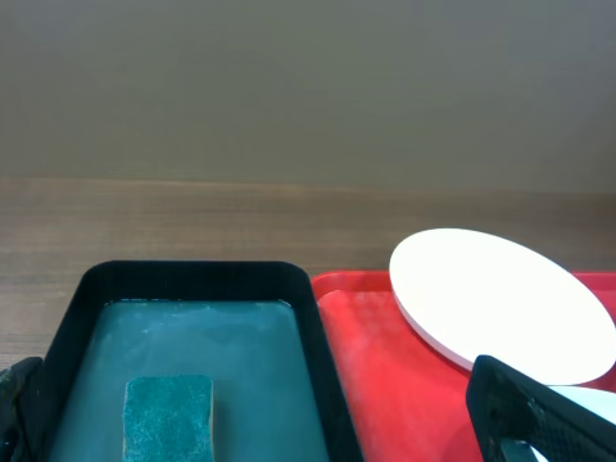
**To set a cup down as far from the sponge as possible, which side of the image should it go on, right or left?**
right

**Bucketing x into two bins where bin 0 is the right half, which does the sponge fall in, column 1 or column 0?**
column 1

